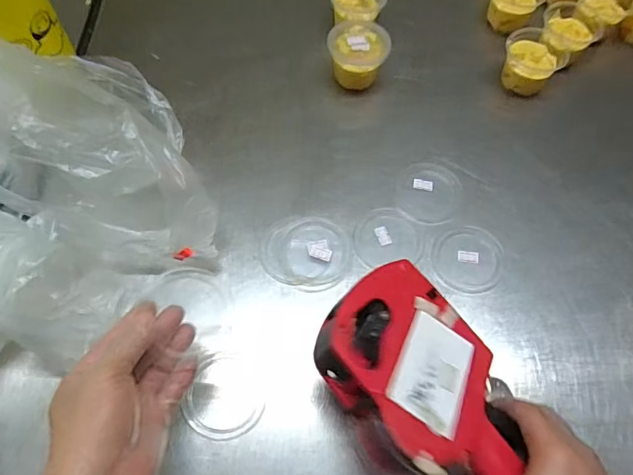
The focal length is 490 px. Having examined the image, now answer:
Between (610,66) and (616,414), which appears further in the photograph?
(610,66)

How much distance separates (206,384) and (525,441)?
26.6cm

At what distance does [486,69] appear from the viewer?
0.66m

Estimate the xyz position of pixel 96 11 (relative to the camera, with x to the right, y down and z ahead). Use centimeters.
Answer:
(-30.1, -31.0, 67.1)

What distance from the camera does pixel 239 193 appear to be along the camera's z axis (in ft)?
1.76

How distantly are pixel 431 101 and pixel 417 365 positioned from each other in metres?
0.38

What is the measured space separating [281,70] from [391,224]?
10.55 inches

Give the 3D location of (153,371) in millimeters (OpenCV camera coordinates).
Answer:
(-128, 105, 385)

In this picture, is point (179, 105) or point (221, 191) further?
point (179, 105)

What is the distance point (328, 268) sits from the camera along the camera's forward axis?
1.608ft

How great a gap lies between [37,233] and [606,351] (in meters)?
0.52

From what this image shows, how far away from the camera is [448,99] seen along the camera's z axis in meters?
0.63

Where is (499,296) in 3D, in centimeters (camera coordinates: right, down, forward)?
(18.1, 5.8, 48.4)

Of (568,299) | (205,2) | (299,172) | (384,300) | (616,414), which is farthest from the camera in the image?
(205,2)

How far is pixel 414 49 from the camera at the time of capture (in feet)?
2.62

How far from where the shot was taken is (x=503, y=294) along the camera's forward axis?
484 millimetres

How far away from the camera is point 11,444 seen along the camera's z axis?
42.7cm

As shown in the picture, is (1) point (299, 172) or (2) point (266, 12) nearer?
(1) point (299, 172)

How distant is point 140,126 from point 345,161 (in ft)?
0.78

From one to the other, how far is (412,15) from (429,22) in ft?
0.10

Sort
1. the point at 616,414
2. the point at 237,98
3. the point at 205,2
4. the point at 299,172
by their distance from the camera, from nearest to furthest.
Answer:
the point at 616,414
the point at 299,172
the point at 237,98
the point at 205,2

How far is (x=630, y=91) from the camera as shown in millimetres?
649

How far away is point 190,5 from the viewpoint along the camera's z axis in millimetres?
690
